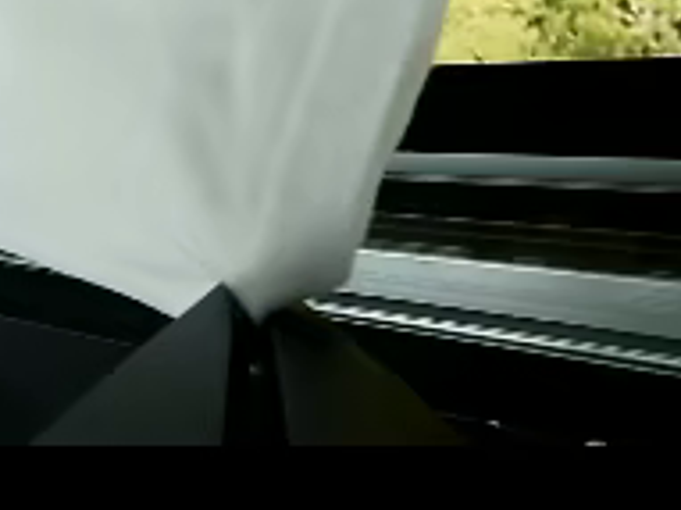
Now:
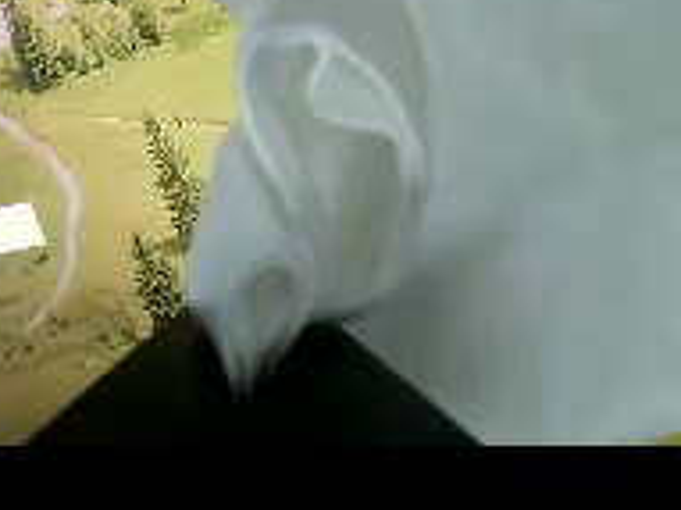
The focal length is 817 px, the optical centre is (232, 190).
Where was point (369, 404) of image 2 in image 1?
on the gripper
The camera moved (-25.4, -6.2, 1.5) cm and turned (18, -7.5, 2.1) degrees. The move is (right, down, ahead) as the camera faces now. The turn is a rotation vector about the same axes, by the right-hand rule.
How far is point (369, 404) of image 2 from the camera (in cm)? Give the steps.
In image 1: it moves with the camera, so can't triangulate
Estimated depth ≈ 15.0 cm
